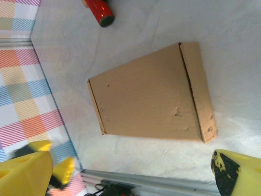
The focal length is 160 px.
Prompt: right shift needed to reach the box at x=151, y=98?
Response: Yes

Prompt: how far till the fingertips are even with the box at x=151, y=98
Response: 19.9 cm

